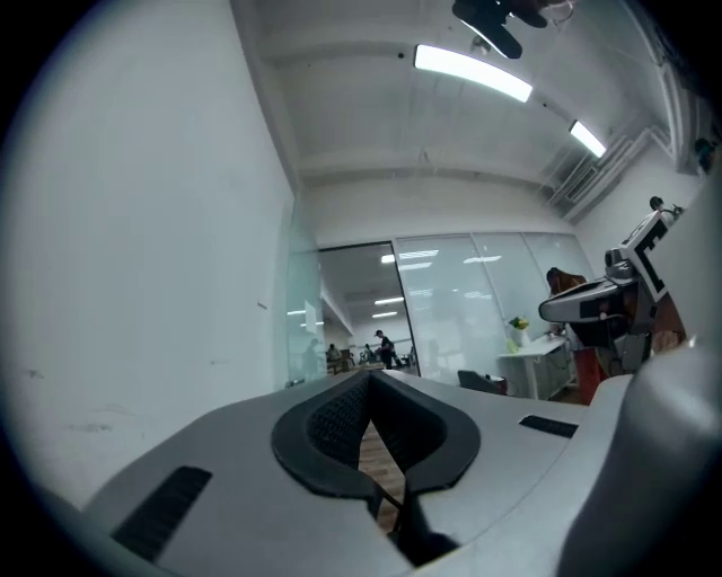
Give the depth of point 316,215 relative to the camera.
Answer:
Roughly 7.0 ft.
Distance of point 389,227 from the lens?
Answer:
Estimated at 6.8 ft.
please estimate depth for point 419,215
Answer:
About 7.0 ft.
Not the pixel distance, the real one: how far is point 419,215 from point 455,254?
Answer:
I'd say 2.3 ft.
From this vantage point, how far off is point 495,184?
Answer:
8.0 ft, roughly.
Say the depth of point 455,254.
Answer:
Roughly 6.5 ft from the viewpoint.
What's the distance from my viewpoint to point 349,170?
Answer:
That's 6.7 ft.
